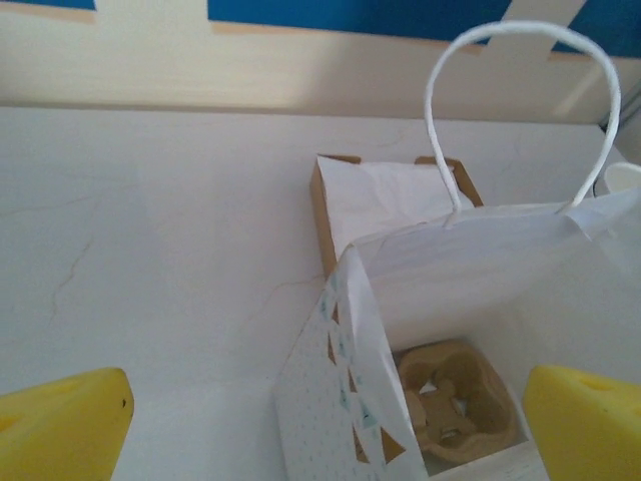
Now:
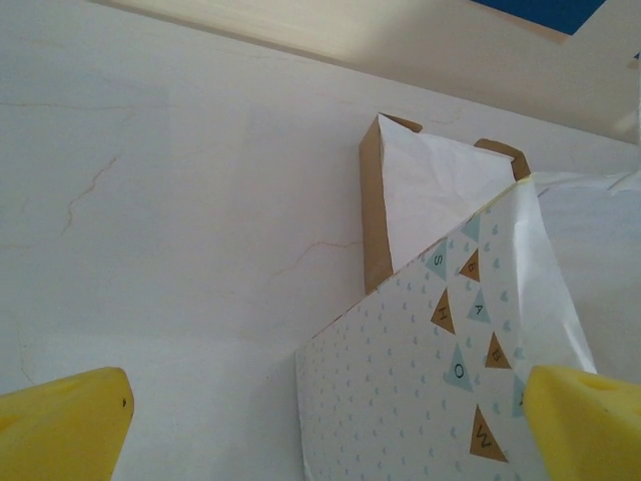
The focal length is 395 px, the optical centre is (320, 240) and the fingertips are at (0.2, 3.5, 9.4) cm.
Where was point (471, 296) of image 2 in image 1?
[337, 336]
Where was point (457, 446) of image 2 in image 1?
[351, 456]
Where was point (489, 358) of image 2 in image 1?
[350, 384]
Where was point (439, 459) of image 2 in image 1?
[347, 468]
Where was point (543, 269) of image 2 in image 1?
[368, 314]
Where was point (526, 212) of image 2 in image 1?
[355, 271]
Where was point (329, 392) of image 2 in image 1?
[291, 422]
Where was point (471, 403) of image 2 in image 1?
[350, 421]
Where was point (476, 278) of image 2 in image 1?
[338, 322]
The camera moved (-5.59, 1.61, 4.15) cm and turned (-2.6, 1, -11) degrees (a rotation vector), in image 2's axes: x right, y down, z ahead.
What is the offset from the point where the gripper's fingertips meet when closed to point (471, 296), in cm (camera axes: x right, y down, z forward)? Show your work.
In image 1: (337, 336)
Lens distortion: small
With the camera's turn undone = (337, 336) rotated by (2.6, -1, 11) degrees = (313, 318)
Parallax in x = 313 - 471 = -158 px
Pixels from centre = 313 - 320 = -7 px
Depth = (focal length × move right - pixels from centre × move ahead) / parallax = (395 × (-5.59) - (-7) × 4.15) / (-158) = (-2208.05 - (-29.05)) / (-158) = -2179 / (-158) = 13.8 cm
Right of the camera = (x - centre x) × depth / focal length = (471 - 320) × 13.8 / 395 = 5.3 cm
Down from the camera = (y - centre y) × depth / focal length = (296 - 240) × 13.8 / 395 = 2.0 cm
From the fingertips = (right, down, depth) - fingertips = (5.3, 2.0, 13.8) - (0.2, 3.5, 9.4) = (5.1, -1.5, 4.4) cm
Between the fingers? no
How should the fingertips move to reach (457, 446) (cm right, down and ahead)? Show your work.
In image 1: (351, 456)
Lens distortion: small
With the camera's turn undone = (351, 456) rotated by (2.6, -1, 11) degrees = (304, 435)
Parallax in x = 304 - 457 = -153 px
Pixels from centre = 304 - 320 = -16 px
Depth = (focal length × move right - pixels from centre × move ahead) / parallax = (395 × (-5.59) - (-16) × 4.15) / (-153) = (-2208.05 - (-66.4)) / (-153) = -2141.65 / (-153) = 14.0 cm
Right of the camera = (x - centre x) × depth / focal length = (457 - 320) × 14.0 / 395 = 4.9 cm
Down from the camera = (y - centre y) × depth / focal length = (446 - 240) × 14.0 / 395 = 7.3 cm
From the fingertips = (right, down, depth) - fingertips = (4.9, 7.3, 14.0) - (0.2, 3.5, 9.4) = (4.7, 3.8, 4.6) cm
Between the fingers? no
